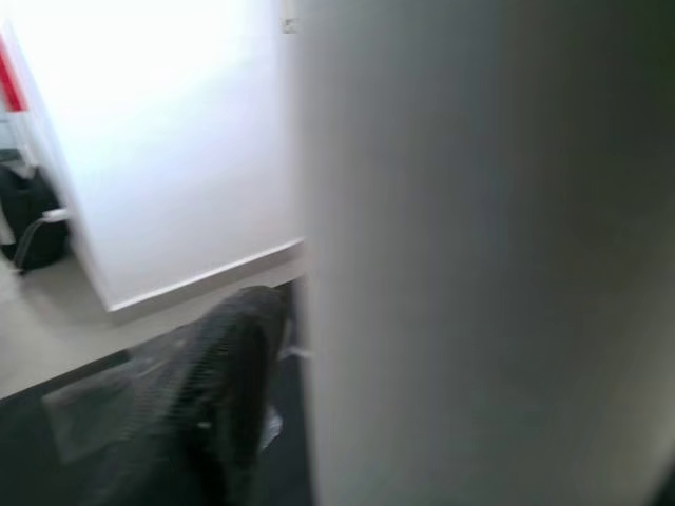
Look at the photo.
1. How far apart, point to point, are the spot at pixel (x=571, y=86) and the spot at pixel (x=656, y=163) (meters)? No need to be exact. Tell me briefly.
The spot at pixel (x=571, y=86) and the spot at pixel (x=656, y=163) are 0.02 m apart.
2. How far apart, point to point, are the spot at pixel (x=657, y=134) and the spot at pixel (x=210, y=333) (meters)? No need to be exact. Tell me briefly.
The spot at pixel (x=657, y=134) and the spot at pixel (x=210, y=333) are 0.08 m apart.
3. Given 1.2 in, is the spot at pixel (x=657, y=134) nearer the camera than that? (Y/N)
N.
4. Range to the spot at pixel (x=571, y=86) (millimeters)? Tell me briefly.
From the viewpoint of this photo, the spot at pixel (x=571, y=86) is 67 mm away.
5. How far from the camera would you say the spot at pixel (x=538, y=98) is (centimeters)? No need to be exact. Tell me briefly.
Relative to the camera, the spot at pixel (x=538, y=98) sits at a depth of 7 cm.
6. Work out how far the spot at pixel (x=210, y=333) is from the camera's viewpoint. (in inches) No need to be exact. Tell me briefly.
The spot at pixel (x=210, y=333) has a depth from the camera of 3 in.
